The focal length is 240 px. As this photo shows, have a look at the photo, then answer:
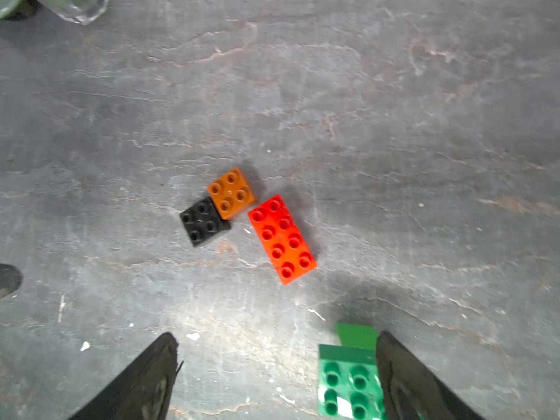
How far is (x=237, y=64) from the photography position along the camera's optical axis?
0.23m

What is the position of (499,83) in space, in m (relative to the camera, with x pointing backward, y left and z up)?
(-0.195, -0.180, 0.096)

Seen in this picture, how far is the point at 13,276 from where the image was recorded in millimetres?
150

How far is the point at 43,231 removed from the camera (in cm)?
24.5

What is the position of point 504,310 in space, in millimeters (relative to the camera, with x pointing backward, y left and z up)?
(-188, -176, -73)

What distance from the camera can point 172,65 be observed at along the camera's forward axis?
0.767 feet

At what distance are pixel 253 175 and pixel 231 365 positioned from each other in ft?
0.53

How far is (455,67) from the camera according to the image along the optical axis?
0.656ft

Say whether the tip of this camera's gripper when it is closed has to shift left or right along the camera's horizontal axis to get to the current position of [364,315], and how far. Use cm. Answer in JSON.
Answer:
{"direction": "right", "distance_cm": 7.2}

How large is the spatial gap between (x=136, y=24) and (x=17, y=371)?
36.1cm

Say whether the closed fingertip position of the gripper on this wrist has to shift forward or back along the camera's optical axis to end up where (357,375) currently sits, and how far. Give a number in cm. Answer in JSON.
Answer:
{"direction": "forward", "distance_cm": 4.6}

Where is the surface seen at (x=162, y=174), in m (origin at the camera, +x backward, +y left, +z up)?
(-0.230, 0.116, 0.033)

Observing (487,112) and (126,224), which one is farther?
(126,224)

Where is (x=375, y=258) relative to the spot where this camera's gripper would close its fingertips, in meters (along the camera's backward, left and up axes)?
(-0.106, -0.082, 0.012)

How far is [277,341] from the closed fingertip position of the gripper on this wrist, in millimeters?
127

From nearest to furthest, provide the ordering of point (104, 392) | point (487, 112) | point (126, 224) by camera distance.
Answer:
point (104, 392) → point (487, 112) → point (126, 224)

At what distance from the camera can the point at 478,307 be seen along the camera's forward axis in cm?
19.0

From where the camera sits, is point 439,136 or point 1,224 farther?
point 1,224

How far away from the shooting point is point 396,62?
0.677ft

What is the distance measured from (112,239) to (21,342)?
0.15m

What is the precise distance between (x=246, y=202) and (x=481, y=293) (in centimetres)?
20.1

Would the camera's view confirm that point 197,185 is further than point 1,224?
No

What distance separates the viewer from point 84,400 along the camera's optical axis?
0.754ft

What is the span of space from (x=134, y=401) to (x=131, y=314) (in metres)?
0.20

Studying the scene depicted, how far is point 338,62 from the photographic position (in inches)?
8.38

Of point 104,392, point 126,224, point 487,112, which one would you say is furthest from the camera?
point 126,224

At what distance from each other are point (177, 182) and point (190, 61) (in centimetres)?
11.4
